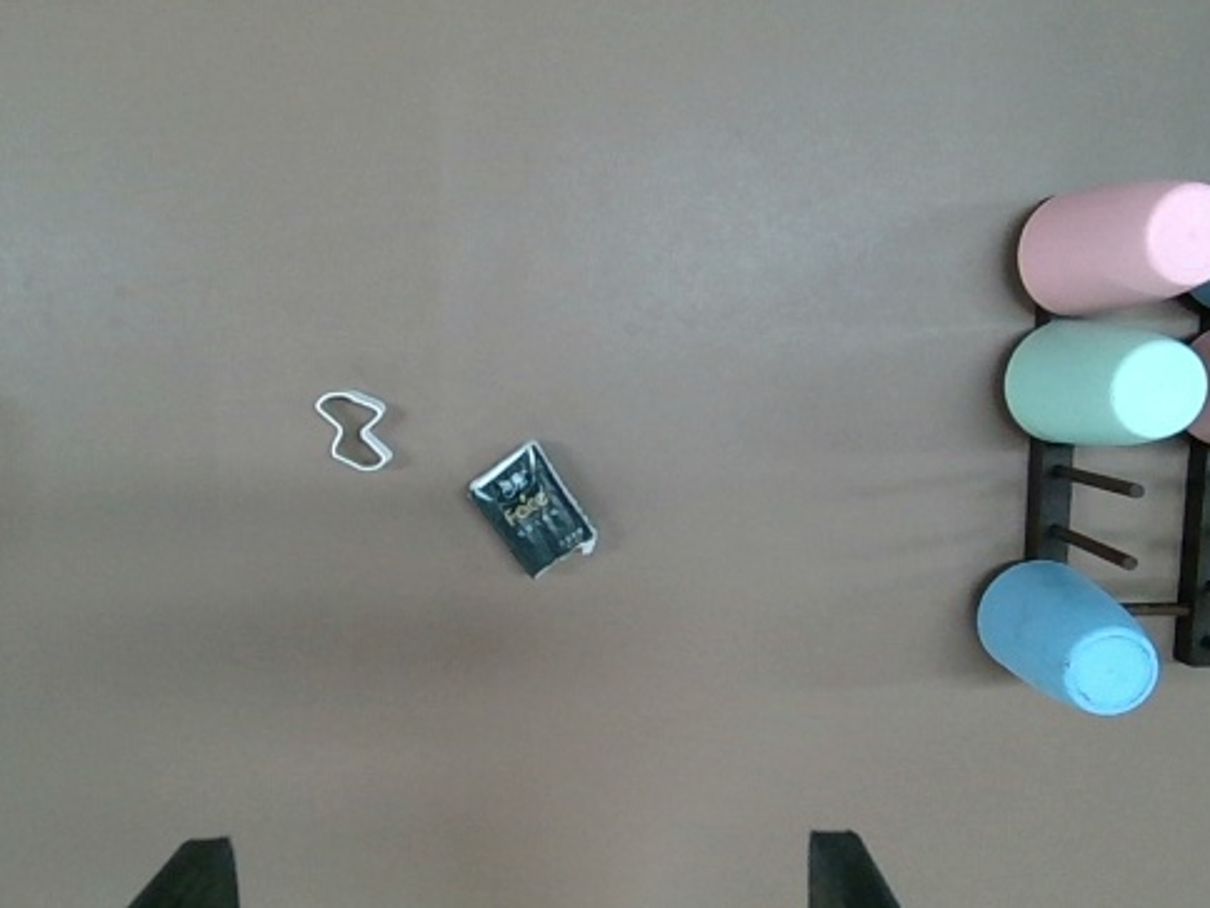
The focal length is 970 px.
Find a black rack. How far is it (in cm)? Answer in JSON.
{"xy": [1206, 556], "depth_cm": 64.4}
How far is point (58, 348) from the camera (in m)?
0.64
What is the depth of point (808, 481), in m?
0.65
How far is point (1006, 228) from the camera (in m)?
0.61
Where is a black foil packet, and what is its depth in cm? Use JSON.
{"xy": [536, 509], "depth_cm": 63.4}
